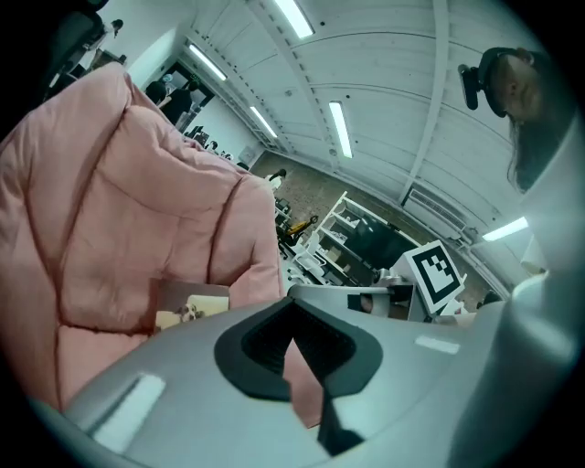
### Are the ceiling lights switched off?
No, the ceiling lights are on.

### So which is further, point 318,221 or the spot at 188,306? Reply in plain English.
Point 318,221 is further.

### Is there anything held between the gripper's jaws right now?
No, the gripper doesn't appear to be holding anything.

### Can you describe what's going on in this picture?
A fisheye view from a gripper shows a large padded pink item, possibly a seat or a garment, on the left and a black-and-white square marker on the right. Behind them is a workspace with a white ceiling, long strip lights and a white shelving unit. A person wearing a dark cap with a device attached is at the upper right, and other people are in the background.

